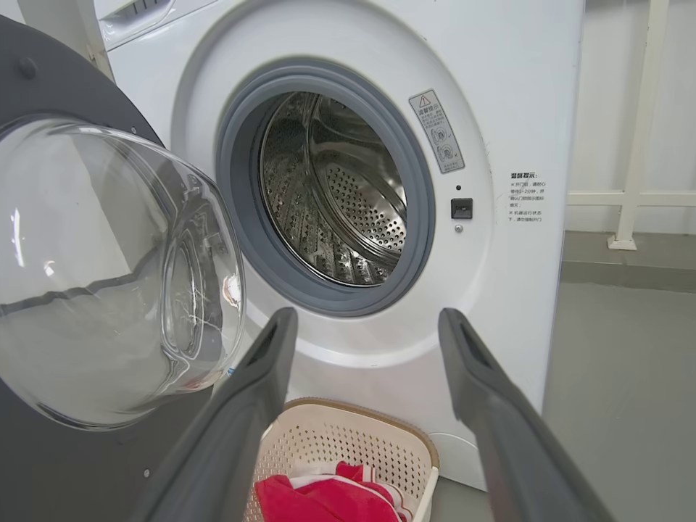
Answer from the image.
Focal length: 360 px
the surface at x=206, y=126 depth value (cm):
54.3
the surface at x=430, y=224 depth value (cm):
43.2
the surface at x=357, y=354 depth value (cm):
57.3
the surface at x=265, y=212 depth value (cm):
65.4
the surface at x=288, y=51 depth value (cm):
43.2
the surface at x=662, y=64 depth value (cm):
102.8
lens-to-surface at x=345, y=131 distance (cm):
84.3
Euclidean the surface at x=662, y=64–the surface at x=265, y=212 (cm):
123.1
